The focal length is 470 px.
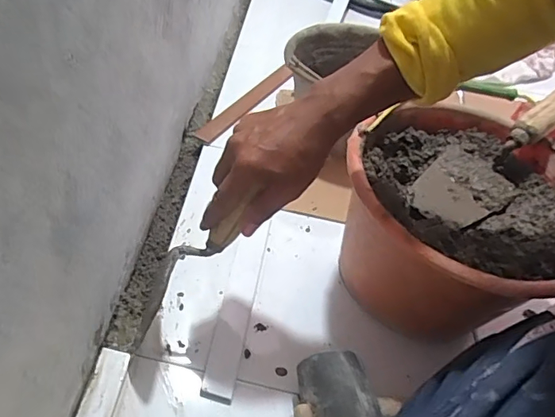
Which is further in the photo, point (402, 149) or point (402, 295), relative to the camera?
point (402, 149)

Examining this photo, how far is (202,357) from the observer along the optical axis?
21.31 inches

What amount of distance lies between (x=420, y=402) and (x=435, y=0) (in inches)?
14.20

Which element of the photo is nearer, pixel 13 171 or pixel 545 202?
pixel 13 171

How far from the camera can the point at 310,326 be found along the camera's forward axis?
64.2 centimetres

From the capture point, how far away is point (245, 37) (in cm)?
117.7

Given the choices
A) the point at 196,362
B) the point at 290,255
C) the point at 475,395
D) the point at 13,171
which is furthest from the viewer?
the point at 290,255

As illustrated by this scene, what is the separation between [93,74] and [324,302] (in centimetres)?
44.7

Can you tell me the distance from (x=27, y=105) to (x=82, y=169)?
11.2cm

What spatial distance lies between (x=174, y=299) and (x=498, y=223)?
15.14 inches

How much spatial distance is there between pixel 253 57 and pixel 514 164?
727 mm

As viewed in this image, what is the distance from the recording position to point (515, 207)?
0.588m

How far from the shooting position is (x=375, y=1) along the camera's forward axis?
1.399 m

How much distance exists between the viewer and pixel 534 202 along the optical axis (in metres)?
0.585

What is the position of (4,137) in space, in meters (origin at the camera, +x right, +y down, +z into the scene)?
(-0.142, -0.037, 0.220)

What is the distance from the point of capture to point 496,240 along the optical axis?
1.614ft

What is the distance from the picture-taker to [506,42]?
422 millimetres

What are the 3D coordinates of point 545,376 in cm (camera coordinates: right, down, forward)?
(18.6, 11.9, 38.2)

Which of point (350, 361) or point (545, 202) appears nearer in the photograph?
point (350, 361)

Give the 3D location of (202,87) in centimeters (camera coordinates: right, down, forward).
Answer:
(-16.7, -26.6, 99.4)

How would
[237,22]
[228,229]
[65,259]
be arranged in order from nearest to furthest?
[65,259]
[228,229]
[237,22]

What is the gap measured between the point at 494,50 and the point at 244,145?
0.226m

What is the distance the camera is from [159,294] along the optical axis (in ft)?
1.534
